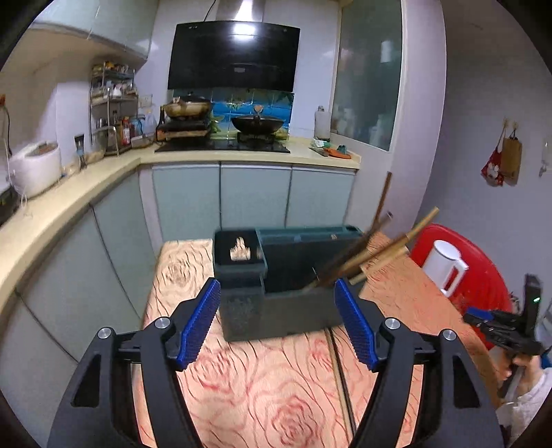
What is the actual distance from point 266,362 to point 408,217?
108.3cm

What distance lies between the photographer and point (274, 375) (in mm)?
251

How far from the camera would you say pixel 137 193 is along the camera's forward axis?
0.916 meters

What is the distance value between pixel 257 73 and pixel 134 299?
1.498 metres

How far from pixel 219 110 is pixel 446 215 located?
230.3cm

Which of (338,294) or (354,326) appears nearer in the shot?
(354,326)

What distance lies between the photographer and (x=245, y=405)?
0.205 m

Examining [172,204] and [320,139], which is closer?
[172,204]

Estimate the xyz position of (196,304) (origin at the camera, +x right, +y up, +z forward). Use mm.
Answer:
(-37, -35, 90)

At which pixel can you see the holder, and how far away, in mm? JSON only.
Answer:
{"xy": [283, 303], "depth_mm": 256}

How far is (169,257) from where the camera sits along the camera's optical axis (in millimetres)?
443

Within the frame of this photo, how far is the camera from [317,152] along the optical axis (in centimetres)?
121.9

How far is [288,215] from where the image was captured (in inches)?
47.26

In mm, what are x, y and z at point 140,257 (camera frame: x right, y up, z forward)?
(-713, -154, 958)

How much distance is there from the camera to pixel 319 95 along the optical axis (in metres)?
1.348

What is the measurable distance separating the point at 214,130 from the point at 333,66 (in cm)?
104.0

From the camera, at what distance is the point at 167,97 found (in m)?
1.161

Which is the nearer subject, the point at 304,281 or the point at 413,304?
the point at 304,281
